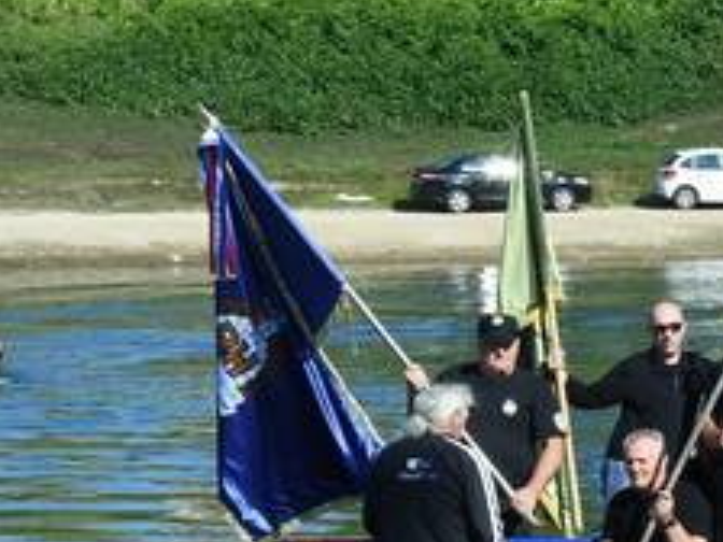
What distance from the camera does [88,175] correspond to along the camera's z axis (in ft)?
189

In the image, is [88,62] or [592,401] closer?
[592,401]

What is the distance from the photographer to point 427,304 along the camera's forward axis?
134ft

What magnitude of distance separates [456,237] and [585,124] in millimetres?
15756

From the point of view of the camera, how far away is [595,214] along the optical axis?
2178 inches

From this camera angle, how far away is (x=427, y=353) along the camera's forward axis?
113ft

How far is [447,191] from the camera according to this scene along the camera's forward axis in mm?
56419

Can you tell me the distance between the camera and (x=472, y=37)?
2725 inches

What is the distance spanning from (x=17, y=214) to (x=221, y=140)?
118 ft

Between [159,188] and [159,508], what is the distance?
33.5 meters

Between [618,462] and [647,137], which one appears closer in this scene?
[618,462]

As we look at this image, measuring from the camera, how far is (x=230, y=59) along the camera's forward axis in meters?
68.3

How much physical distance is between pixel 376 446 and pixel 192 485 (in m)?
7.23

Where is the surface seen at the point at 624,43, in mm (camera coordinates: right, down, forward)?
(6737, -5829, 69111)

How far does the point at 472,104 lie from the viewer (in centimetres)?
6650

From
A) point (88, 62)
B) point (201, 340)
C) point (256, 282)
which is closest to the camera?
point (256, 282)

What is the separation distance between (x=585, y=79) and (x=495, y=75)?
2276 millimetres

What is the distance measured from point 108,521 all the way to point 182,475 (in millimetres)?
2787

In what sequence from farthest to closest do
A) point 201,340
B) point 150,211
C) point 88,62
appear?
point 88,62, point 150,211, point 201,340

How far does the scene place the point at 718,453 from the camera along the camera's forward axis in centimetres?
1713

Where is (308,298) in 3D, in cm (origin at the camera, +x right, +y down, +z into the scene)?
(-35, 18, 1781)

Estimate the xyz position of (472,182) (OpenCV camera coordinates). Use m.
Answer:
(2.32, -1.85, 56.36)

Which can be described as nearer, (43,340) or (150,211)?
(43,340)
